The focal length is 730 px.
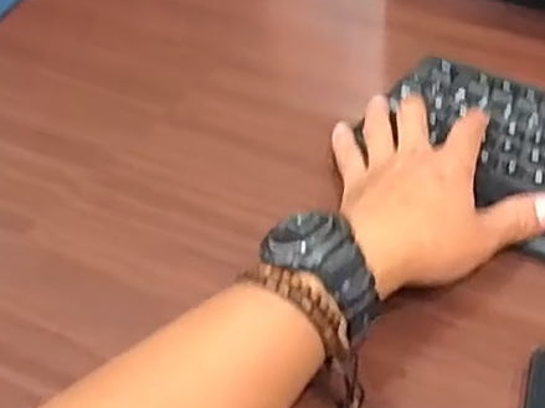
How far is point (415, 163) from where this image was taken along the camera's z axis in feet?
1.357

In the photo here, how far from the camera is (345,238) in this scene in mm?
341

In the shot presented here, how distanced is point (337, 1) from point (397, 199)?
47.1 cm

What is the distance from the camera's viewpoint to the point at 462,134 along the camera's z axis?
1.456 feet

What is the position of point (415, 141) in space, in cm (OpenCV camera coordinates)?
(8.7, -3.8, 43.5)

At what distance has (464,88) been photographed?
52.2cm

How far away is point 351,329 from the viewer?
34.7 centimetres

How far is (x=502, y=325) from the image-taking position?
0.391m

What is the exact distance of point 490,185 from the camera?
1.467 ft

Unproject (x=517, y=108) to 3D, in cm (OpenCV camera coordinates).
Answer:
(17.6, -6.8, 49.9)

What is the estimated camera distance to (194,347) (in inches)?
12.15

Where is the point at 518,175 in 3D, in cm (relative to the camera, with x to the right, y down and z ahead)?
(15.8, -1.8, 45.0)

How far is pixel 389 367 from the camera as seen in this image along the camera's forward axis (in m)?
0.380
